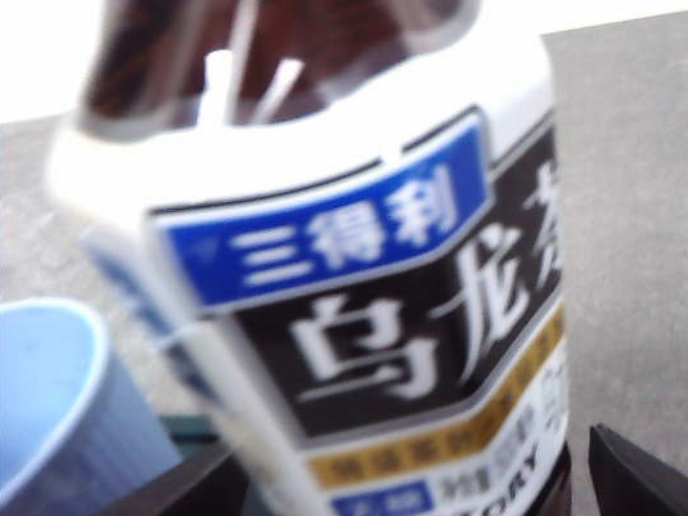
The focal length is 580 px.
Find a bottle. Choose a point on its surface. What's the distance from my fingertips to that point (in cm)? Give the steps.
Where the fingertips would meet: pixel (423, 446), depth: about 12.3 cm
Bottle: pixel (310, 185), depth: about 5.2 cm
Ahead = object depth - fingertip depth = 5.2 - 12.3 = -7.1 cm
Right of the fingertips: about -1.1 cm
Down from the fingertips: about -4.0 cm
Distance = sqrt(ahead^2 + right^2 + down^2) = sqrt((-7.1)^2 + (-1.1)^2 + (-4.0)^2) = 8.2 cm
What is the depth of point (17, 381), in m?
0.17
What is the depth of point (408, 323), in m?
0.06
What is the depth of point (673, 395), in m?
0.23
